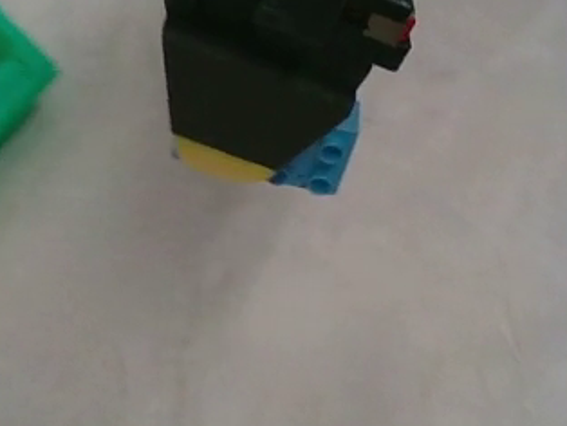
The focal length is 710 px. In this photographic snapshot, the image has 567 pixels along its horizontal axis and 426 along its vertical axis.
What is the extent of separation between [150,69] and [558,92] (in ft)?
0.796

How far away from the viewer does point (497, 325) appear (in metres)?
0.322

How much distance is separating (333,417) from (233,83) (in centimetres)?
16.6

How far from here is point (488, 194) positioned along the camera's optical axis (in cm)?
36.3

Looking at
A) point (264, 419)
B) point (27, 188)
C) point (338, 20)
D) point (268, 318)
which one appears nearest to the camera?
point (338, 20)

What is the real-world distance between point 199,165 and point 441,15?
0.268m

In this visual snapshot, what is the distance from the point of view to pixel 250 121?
0.702ft

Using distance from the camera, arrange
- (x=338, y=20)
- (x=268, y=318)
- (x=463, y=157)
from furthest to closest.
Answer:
(x=463, y=157) > (x=268, y=318) > (x=338, y=20)

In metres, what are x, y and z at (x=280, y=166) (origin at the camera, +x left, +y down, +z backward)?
(0.001, -0.015, -0.227)

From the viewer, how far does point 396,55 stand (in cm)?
19.5

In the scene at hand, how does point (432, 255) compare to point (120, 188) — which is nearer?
point (432, 255)

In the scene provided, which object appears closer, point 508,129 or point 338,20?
point 338,20

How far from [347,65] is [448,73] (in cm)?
23.0

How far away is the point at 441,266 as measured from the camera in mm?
343

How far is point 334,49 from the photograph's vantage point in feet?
0.644

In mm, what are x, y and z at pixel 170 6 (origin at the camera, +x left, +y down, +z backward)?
(31, -57, -193)

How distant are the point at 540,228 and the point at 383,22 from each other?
20.0 centimetres

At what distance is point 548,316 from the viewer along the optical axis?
0.322m

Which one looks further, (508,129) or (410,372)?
(508,129)

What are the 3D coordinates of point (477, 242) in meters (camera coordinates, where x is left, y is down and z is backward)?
(-0.093, 0.014, -0.348)

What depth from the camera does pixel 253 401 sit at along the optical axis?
0.316 m

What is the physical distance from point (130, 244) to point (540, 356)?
0.204 meters

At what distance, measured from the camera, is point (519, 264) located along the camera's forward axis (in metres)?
0.339
